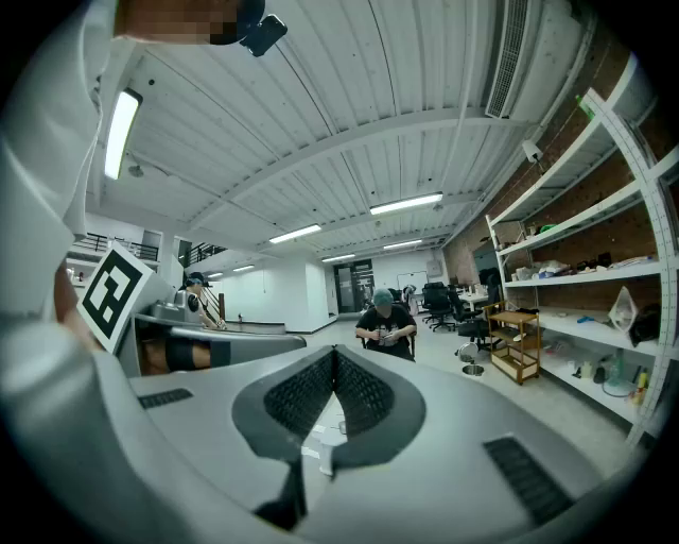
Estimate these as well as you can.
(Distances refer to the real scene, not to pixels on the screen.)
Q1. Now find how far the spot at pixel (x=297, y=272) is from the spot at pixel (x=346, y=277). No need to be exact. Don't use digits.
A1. One hundred seventy centimetres

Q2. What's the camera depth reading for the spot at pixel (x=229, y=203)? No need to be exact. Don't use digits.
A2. Two hundred ten centimetres

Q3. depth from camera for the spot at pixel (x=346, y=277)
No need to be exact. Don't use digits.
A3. Five hundred sixty-two centimetres

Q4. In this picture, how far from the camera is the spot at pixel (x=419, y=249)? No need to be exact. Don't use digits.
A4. Five hundred twenty-four centimetres

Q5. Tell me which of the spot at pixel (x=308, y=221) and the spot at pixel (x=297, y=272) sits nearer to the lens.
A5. The spot at pixel (x=308, y=221)

